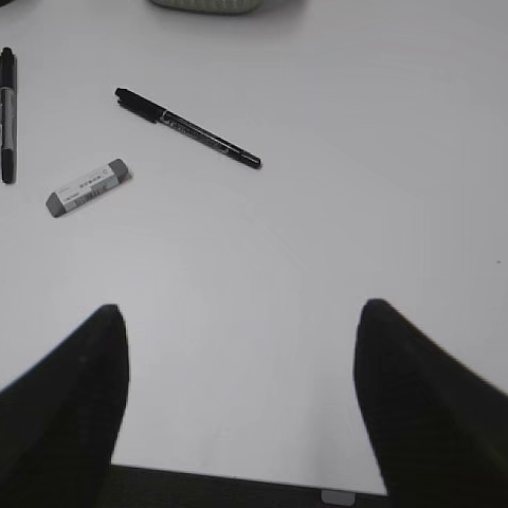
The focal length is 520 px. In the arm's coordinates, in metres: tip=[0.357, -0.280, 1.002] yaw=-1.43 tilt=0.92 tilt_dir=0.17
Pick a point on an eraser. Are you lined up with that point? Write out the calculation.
Eraser: pixel (89, 187)
Where the gripper would land if lowered straight down: (253, 449)
Gap right in the image ~ -0.117 m
Gap up in the image ~ 0.181 m
Image right, in the arm's axes = (cos(yaw), sin(yaw)) = (cos(-1.43), sin(-1.43)) = (0.140, -0.990)
Image up, in the arm's axes = (-sin(yaw), cos(yaw)) = (0.990, 0.140)
Move = gap right * image right + gap up * image up = -0.117 * (0.140, -0.990) + 0.181 * (0.990, 0.140) = (0.163, 0.141) m
Goal = tip + move = (0.357, -0.280) + (0.163, 0.141) = (0.520, -0.139) m
Distance to move = sqrt(0.163**2 + 0.141**2) = 0.216 m
Lined up (within 0.02 m)? 0.216 >= 0.02, so no
